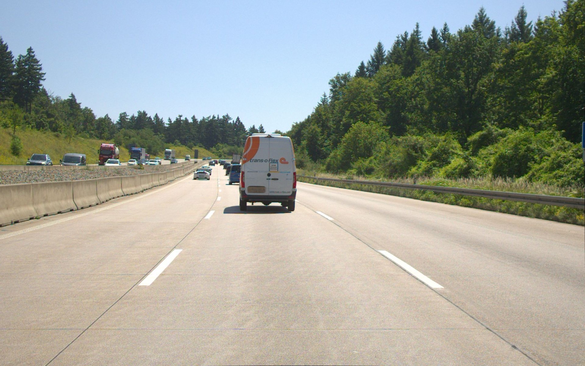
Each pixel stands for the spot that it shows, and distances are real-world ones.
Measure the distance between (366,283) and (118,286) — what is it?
329cm

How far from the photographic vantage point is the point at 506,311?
1126cm

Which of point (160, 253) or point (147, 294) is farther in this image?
point (160, 253)

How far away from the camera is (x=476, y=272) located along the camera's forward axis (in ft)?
51.1

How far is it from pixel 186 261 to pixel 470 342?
27.1 ft

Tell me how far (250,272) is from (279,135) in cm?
1945

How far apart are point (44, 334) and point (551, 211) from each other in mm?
26743

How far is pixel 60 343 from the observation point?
357 inches

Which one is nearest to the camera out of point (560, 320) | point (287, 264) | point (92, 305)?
point (560, 320)

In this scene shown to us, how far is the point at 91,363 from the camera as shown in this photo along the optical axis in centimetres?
811

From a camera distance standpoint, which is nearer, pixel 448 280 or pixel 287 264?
pixel 448 280

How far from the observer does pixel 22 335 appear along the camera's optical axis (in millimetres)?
9425

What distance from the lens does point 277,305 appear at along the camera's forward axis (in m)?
11.7

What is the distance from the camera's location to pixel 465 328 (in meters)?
10.1

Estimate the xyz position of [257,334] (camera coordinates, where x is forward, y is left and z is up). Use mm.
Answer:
(9650, 303, -1423)

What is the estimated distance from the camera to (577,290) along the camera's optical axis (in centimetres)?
1338

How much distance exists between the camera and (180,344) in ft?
29.8

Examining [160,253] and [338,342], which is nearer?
[338,342]

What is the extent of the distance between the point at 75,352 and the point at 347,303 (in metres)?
4.12

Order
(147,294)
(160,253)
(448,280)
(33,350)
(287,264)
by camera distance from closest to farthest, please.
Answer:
1. (33,350)
2. (147,294)
3. (448,280)
4. (287,264)
5. (160,253)

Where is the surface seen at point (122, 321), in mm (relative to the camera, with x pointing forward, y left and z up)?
(10271, 1648, -1392)

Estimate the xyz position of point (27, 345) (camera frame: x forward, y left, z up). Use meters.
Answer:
(9.02, 2.27, -1.43)

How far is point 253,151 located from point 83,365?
2661 cm
